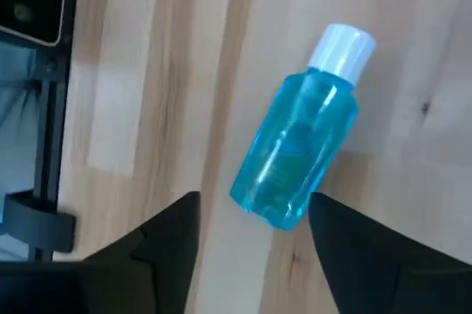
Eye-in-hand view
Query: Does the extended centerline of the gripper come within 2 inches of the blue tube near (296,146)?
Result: yes
